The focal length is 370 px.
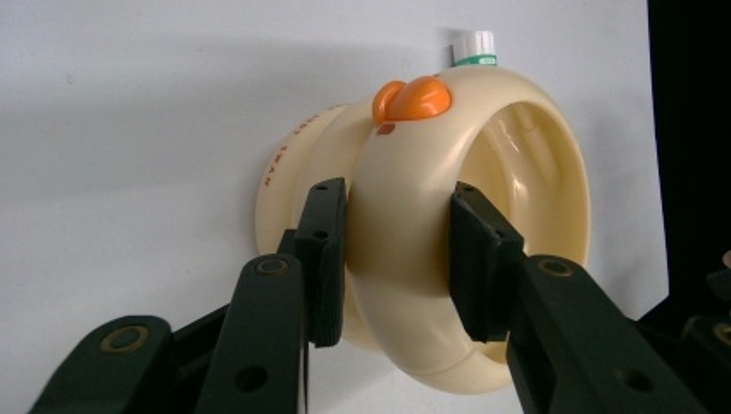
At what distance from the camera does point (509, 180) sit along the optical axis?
0.561ft

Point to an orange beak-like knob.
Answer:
[411,99]

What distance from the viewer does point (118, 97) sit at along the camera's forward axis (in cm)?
13.3

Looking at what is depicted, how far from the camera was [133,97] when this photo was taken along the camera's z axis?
13.6 cm

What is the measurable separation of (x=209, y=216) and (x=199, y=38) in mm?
72

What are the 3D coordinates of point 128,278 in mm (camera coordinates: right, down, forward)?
(-86, 27, 136)

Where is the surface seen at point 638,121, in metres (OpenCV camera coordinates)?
(0.313, -0.096, 0.421)

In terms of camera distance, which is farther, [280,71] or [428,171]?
[280,71]

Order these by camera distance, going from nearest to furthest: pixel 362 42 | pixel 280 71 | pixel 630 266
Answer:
1. pixel 280 71
2. pixel 362 42
3. pixel 630 266

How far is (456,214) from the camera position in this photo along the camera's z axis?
0.303 feet

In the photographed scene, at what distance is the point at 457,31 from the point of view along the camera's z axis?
0.24 meters

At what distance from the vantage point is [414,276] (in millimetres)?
95

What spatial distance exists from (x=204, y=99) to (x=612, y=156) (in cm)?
39.7

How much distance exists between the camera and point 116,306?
0.13 metres

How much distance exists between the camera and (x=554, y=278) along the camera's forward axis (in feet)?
0.23

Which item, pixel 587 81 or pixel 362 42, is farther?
pixel 587 81

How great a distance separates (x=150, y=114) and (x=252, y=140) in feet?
0.13

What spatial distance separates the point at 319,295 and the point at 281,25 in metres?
0.14
